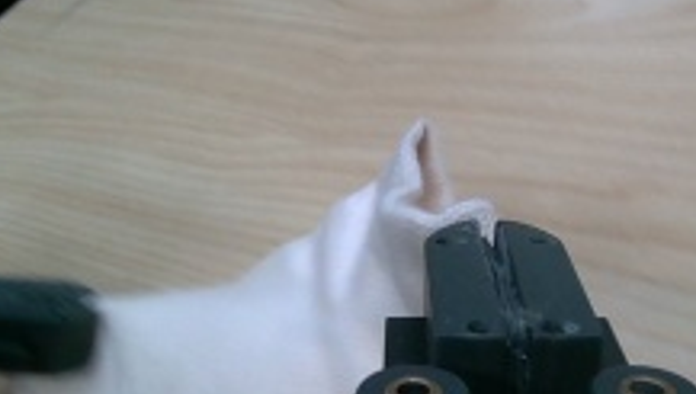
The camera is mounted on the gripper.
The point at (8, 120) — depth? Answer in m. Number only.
0.405
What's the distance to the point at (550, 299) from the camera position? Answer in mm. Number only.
82
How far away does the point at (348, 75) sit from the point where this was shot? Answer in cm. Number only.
30.5
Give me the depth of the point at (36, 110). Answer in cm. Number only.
40.0
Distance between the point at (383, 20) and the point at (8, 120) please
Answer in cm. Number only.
22.0
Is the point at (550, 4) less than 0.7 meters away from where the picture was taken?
Yes.
